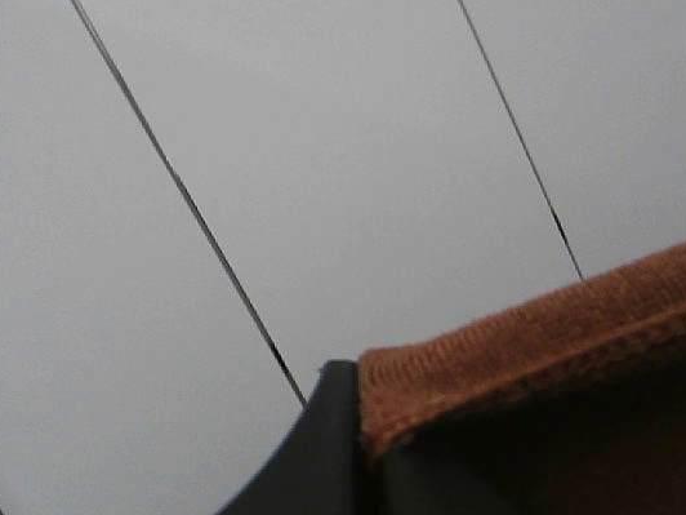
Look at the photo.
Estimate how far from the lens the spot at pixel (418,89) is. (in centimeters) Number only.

79.5

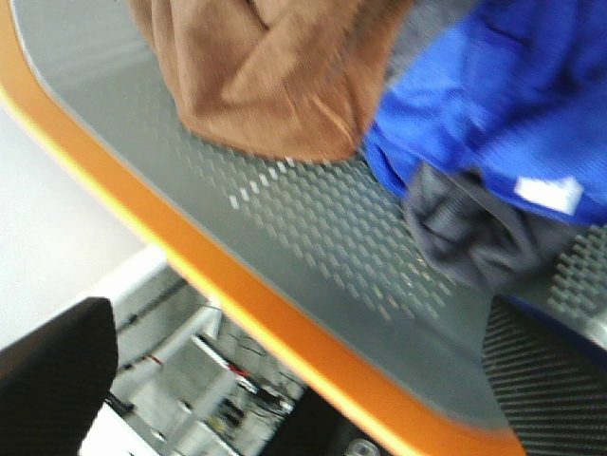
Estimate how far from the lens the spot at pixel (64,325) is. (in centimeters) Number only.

9.8

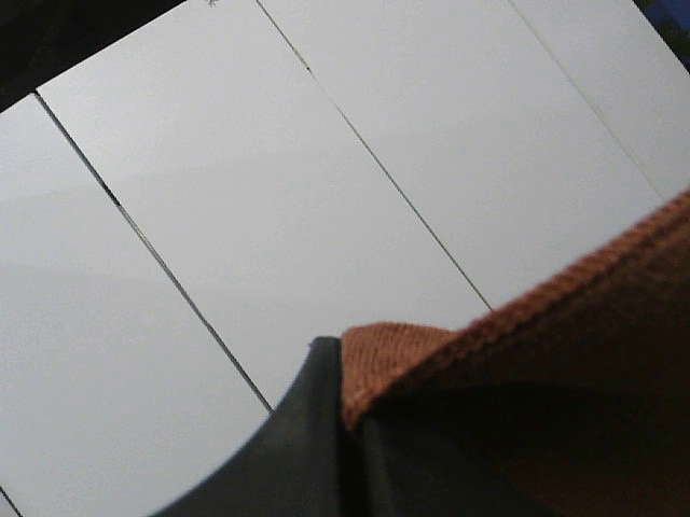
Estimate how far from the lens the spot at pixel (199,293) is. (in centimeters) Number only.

86.2

